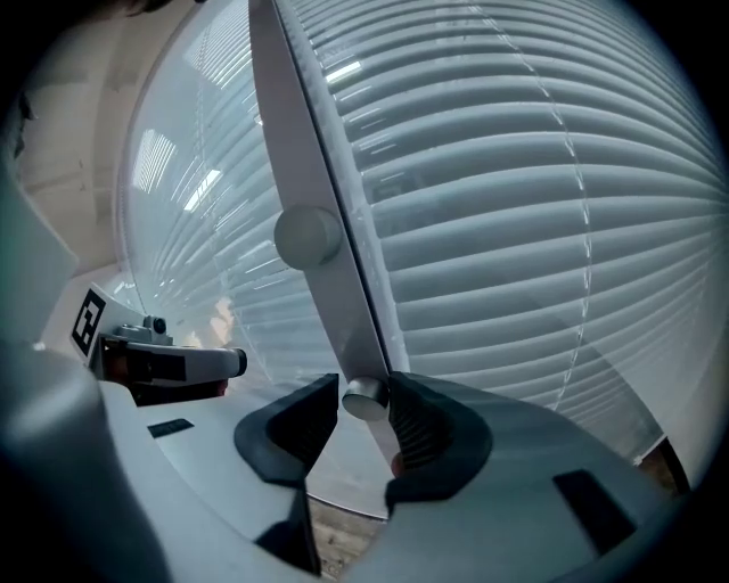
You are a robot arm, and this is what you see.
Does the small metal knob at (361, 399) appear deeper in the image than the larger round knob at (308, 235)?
yes
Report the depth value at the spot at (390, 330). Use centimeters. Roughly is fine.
12 cm.
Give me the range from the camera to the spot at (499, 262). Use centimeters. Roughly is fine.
I'd estimate 8 cm.
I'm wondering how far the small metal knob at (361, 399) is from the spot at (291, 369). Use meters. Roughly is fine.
Roughly 0.12 m.
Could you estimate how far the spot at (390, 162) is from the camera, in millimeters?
Somewhere near 77 mm.
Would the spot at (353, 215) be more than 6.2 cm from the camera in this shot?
yes
